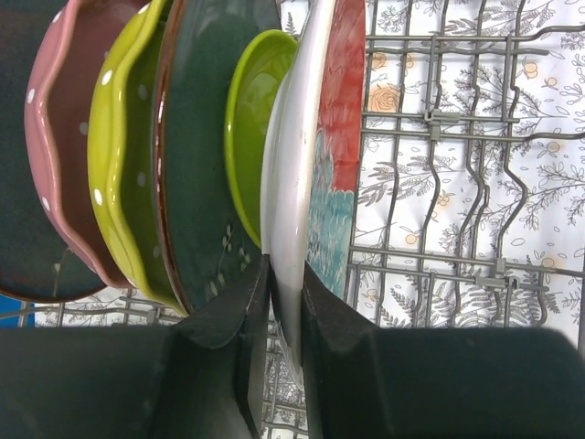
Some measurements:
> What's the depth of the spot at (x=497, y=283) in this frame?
10.8 inches.
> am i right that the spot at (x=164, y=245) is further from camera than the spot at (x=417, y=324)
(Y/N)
N.
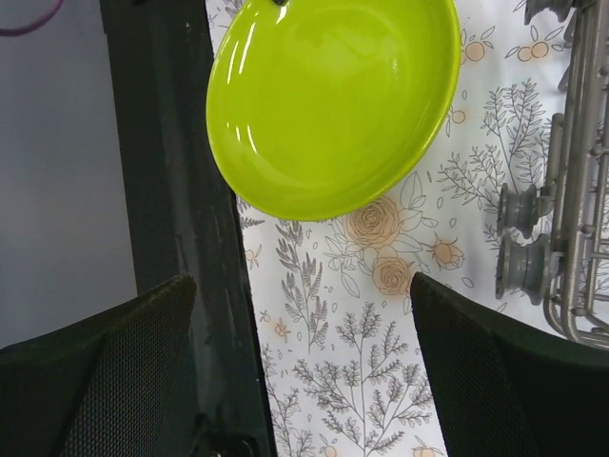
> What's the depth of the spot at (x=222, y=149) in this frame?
8.9 inches.
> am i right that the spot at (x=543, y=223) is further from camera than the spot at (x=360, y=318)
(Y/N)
N.
